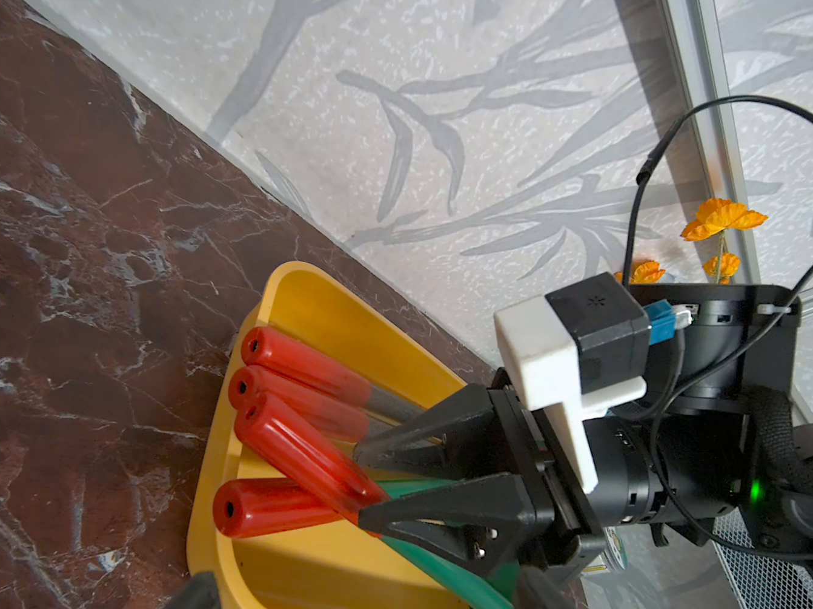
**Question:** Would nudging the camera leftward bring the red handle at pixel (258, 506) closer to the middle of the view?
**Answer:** yes

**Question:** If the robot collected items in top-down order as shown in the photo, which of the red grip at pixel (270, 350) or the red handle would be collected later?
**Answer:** the red handle

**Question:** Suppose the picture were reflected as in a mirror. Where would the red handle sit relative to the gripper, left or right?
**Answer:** right

